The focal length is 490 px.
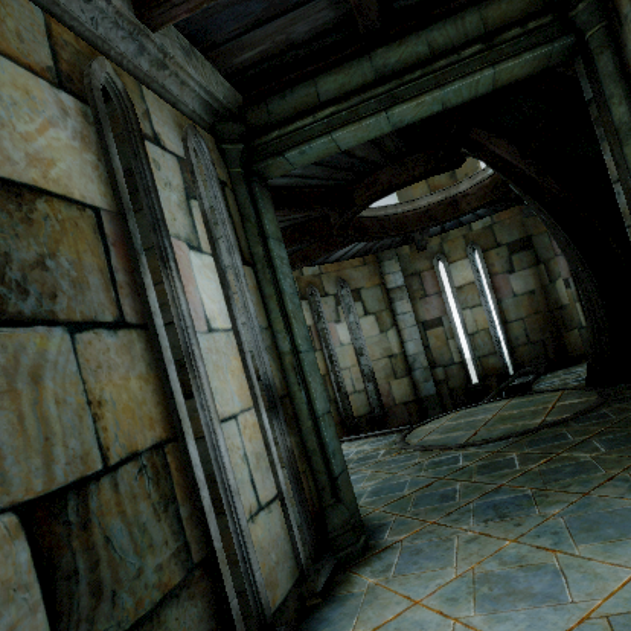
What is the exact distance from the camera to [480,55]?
402 centimetres

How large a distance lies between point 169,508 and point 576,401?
709 cm

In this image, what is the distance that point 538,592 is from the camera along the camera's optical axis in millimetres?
2746

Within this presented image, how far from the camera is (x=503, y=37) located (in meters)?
3.92

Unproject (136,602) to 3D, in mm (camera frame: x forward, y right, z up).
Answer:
(2025, -745, -1207)

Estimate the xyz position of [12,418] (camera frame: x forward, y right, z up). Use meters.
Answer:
(1.79, -1.08, -0.37)

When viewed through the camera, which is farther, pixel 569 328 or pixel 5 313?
pixel 569 328

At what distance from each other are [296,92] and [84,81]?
2.10 meters

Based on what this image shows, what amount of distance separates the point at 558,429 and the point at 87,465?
596 centimetres

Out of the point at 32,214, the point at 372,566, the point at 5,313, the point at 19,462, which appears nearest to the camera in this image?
the point at 19,462

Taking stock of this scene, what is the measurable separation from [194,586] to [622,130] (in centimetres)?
422

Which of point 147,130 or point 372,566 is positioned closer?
point 147,130

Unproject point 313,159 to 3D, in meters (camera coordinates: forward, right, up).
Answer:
(4.85, -0.01, 1.51)

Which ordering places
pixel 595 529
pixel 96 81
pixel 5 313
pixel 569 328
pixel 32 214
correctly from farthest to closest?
1. pixel 569 328
2. pixel 595 529
3. pixel 96 81
4. pixel 32 214
5. pixel 5 313

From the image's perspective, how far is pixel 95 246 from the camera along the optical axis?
2503 mm

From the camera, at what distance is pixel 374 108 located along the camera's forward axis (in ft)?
14.3

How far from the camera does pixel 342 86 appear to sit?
4.37 m

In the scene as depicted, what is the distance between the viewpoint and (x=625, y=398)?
6784 millimetres

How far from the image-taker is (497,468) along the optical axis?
531cm

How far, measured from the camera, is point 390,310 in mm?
12806

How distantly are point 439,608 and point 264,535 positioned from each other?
3.89ft

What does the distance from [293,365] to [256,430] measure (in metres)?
0.94

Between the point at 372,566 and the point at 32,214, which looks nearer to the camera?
the point at 32,214
